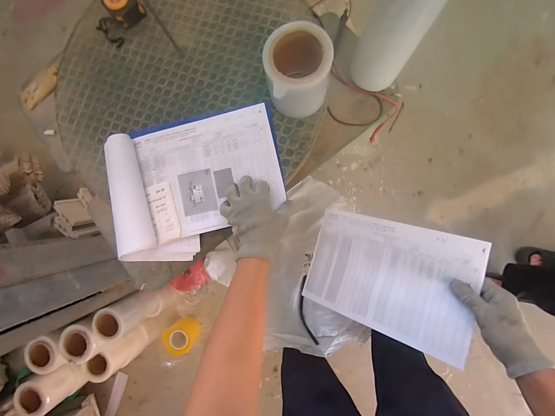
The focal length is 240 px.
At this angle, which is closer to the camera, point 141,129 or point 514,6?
point 141,129

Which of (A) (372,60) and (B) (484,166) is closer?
(A) (372,60)

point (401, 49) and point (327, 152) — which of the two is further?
point (327, 152)

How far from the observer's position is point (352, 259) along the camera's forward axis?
0.507 m

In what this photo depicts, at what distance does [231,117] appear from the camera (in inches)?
18.11

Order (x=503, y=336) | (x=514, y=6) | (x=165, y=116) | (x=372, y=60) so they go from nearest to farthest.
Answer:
(x=503, y=336) → (x=372, y=60) → (x=165, y=116) → (x=514, y=6)

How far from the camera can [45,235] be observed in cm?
92.1

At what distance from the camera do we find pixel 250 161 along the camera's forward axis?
0.459 metres

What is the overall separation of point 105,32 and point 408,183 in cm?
112.3

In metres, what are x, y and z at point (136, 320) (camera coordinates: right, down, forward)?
(-0.506, 0.407, 0.862)

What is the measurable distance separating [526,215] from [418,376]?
0.954 meters

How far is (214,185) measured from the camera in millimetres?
461

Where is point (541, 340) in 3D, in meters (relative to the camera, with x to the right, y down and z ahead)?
(1.171, 0.589, 1.063)

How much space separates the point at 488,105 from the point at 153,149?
4.224ft

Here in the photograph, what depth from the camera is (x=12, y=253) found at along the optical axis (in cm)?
51.1

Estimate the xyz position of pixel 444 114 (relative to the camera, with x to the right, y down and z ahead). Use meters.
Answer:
(0.709, -0.397, 1.015)

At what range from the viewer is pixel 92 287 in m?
0.681

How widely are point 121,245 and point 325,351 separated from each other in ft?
2.164

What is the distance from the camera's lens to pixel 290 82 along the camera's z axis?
0.370 m

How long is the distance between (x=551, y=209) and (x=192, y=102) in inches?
56.57

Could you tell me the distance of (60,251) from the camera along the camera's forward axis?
608mm

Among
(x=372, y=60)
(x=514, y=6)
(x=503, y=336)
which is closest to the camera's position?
(x=503, y=336)

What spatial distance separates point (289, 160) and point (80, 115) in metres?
0.443
